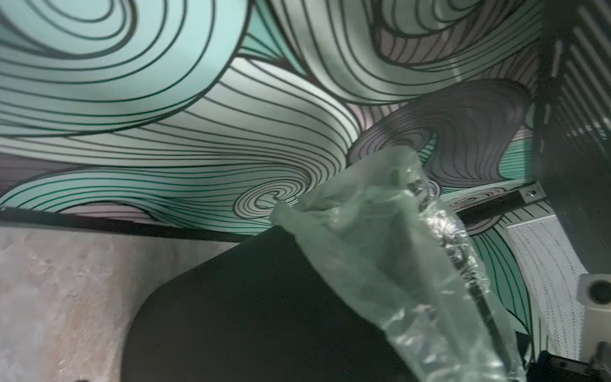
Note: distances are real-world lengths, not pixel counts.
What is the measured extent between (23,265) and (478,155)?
53.6 centimetres

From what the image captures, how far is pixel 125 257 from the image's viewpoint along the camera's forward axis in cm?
28.5

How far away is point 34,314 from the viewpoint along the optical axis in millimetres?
204

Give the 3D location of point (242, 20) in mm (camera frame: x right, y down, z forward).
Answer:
(-37, -91, 184)

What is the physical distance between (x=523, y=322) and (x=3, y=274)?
2.671 feet

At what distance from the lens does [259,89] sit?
23.8 centimetres

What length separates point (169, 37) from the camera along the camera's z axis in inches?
6.86

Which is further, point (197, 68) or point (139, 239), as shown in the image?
point (139, 239)

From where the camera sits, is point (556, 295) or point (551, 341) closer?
point (556, 295)

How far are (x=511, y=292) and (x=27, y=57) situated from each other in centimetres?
81.2

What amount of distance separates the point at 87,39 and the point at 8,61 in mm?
42

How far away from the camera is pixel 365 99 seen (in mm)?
296

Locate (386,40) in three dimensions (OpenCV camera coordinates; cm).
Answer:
(5.2, -9.6, 24.2)

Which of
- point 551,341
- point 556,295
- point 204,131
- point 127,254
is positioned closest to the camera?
point 204,131

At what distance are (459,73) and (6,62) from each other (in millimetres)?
323

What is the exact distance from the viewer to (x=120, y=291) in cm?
26.8

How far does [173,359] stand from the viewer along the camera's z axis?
20.7cm

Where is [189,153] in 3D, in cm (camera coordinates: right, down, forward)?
(-10.2, -3.0, 26.9)

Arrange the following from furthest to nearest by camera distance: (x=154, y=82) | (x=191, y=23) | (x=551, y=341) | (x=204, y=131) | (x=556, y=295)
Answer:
(x=551, y=341) > (x=556, y=295) > (x=204, y=131) > (x=154, y=82) > (x=191, y=23)

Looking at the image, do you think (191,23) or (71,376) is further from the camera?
(71,376)

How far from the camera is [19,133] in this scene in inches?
7.15

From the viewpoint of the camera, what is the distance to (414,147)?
41.7cm

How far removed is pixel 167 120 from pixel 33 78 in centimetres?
8.6
